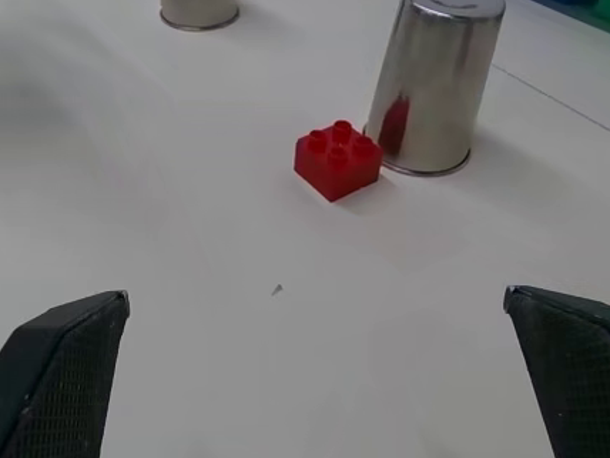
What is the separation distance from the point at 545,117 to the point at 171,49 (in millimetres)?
234

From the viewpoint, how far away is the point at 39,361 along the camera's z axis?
6.7cm

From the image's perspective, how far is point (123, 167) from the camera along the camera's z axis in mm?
281

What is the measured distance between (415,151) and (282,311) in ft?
0.380

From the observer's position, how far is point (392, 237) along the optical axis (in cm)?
26.4

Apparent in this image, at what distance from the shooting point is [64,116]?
0.308 m

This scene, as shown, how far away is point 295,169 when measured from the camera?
289 millimetres

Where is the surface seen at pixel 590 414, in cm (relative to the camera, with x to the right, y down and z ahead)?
(3.9, 2.6, 7.9)

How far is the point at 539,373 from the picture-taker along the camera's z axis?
0.095 metres

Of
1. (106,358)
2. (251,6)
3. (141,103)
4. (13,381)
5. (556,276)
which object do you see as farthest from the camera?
(251,6)

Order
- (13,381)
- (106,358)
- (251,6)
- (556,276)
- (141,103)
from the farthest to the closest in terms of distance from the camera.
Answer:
1. (251,6)
2. (141,103)
3. (556,276)
4. (106,358)
5. (13,381)

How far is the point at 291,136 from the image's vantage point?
0.311 metres

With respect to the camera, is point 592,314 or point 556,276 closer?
point 592,314

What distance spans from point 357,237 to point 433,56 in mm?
89

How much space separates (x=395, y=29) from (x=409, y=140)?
2.09 inches

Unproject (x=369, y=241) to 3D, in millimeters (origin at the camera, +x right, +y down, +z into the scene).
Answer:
(29, 6, 261)

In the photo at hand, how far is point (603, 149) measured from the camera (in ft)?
1.060

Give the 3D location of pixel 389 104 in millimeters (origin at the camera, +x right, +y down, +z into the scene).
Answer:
(41, -61, 284)

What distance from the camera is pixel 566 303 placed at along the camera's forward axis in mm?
91

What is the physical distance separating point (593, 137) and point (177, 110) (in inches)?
9.26

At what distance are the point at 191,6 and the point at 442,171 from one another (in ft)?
0.685
